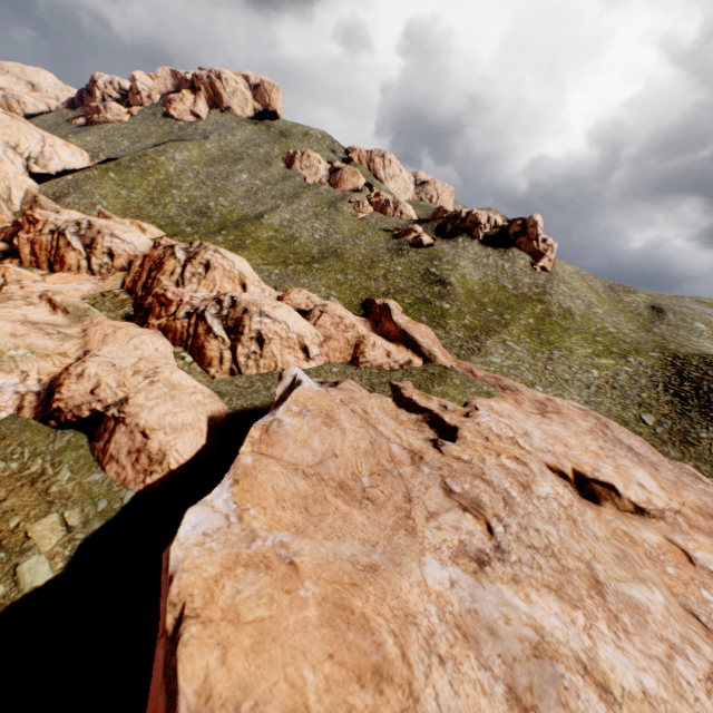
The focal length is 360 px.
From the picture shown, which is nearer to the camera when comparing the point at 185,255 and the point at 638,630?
the point at 638,630

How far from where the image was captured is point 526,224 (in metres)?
70.6

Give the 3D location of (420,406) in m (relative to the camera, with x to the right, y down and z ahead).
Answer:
(5.33, 4.13, 29.69)

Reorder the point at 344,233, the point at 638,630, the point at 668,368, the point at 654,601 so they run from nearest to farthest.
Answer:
the point at 638,630 < the point at 654,601 < the point at 668,368 < the point at 344,233

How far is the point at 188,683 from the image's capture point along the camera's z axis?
29.2ft

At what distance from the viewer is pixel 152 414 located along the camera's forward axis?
26359mm

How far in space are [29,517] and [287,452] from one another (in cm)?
1623

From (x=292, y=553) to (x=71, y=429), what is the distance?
23.3 meters

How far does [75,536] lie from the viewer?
20.7 m

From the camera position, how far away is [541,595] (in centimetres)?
1481

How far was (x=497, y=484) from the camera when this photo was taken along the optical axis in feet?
63.3

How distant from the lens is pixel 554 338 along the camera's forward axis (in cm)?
4753

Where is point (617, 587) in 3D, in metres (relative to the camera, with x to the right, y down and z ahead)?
(12.27, 10.86, 16.75)

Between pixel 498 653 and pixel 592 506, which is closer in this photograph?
pixel 498 653

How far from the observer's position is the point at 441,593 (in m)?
14.0

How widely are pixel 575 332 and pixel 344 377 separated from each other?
35045 millimetres

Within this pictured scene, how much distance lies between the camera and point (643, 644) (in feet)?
48.2

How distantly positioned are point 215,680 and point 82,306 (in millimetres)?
43114

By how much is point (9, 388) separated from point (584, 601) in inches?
1570

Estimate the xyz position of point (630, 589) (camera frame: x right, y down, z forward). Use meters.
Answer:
(12.92, 11.03, 16.84)

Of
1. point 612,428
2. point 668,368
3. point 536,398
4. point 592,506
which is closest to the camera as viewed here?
point 592,506

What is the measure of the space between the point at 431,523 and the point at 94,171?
303ft

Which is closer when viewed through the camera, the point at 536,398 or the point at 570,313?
the point at 536,398
